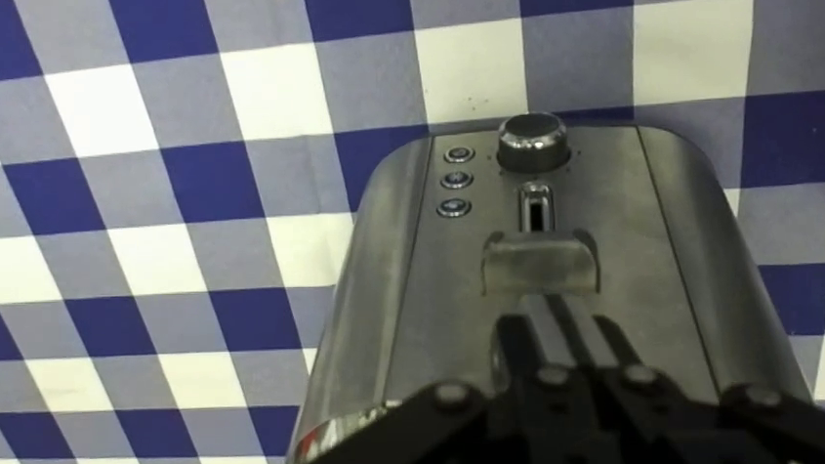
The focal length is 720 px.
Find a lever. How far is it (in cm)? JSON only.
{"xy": [541, 265], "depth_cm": 19.4}
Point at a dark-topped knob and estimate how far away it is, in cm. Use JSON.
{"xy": [533, 142], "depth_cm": 24.8}
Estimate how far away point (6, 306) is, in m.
0.41
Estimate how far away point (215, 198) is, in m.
0.35
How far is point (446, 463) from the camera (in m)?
0.11
